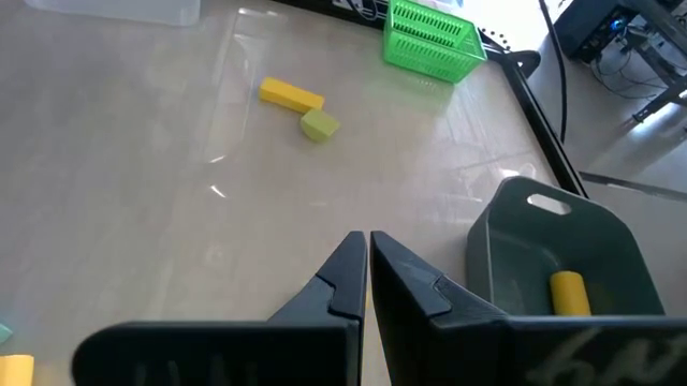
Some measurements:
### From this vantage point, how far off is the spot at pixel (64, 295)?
236mm

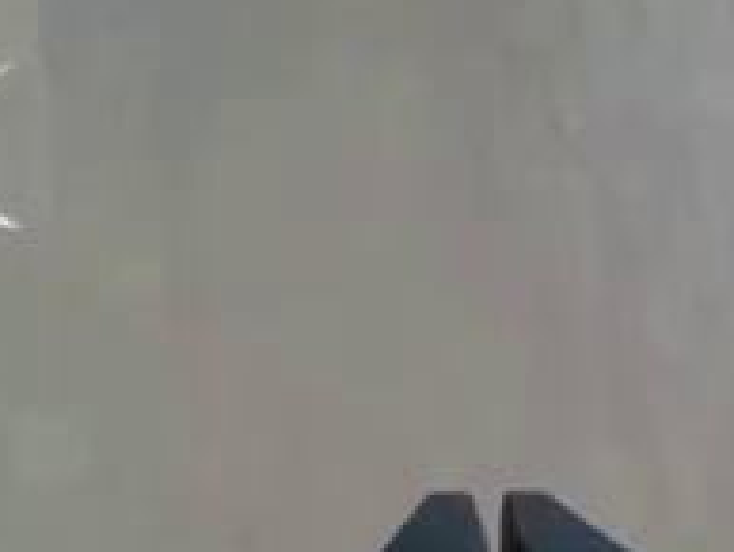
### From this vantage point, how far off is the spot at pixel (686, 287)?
191mm

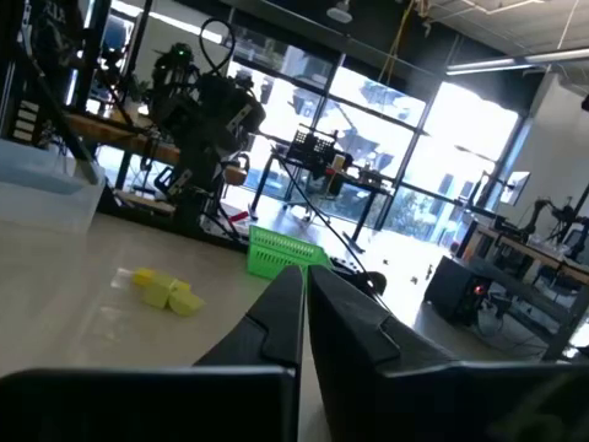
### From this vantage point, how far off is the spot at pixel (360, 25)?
4204mm

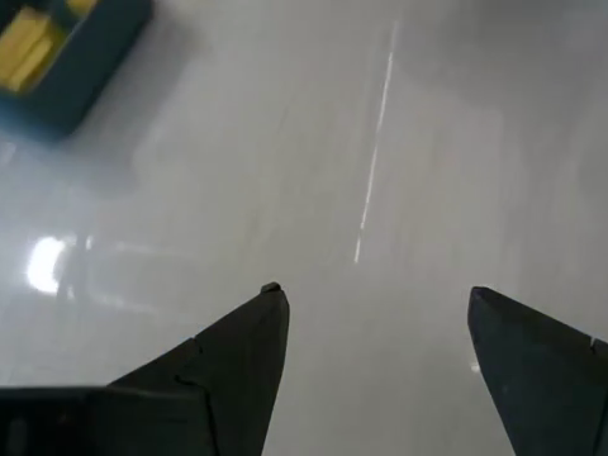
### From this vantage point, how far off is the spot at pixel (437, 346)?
227mm

